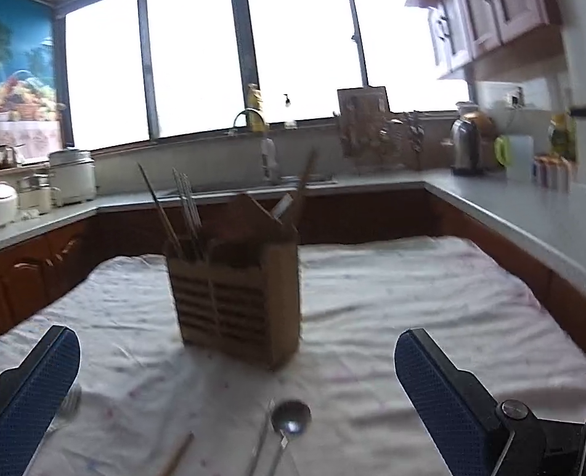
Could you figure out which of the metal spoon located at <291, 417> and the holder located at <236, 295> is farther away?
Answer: holder
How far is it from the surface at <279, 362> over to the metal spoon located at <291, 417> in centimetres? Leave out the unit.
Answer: 10.6
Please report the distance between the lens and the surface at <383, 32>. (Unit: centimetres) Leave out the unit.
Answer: 193.9
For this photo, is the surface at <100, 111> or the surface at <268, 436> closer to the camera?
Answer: surface at <268, 436>
